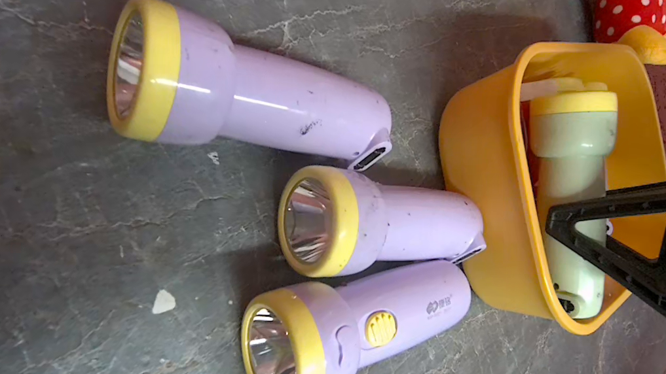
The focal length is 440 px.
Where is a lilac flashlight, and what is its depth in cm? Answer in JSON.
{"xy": [319, 330], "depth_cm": 16.4}
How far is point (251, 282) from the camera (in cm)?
19.7
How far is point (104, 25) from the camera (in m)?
0.17
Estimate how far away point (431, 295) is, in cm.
21.5
